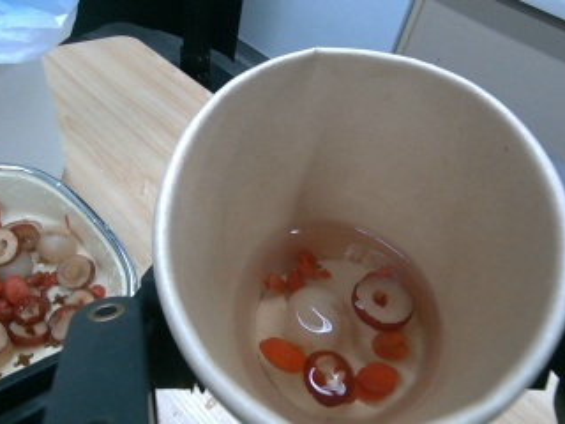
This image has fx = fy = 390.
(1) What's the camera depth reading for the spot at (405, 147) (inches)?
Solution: 4.4 inches.
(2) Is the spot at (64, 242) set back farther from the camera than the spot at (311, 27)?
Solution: No.
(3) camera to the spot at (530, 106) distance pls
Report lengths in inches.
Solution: 46.6 inches.
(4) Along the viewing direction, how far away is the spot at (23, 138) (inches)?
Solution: 12.0 inches.
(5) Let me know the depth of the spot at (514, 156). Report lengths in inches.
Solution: 3.1 inches.
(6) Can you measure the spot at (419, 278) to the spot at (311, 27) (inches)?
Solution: 65.1 inches.
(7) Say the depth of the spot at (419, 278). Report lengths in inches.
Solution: 5.4 inches.
